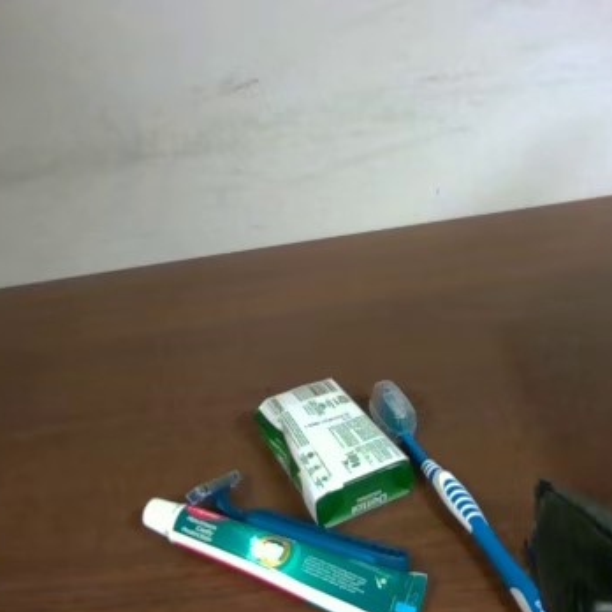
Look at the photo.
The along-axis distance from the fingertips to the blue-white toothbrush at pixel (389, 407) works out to 21.0 centimeters.
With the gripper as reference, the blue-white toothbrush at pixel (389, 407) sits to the right.
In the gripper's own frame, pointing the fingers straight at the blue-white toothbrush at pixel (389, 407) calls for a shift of 7.7 centimeters to the right and 12.4 centimeters down.
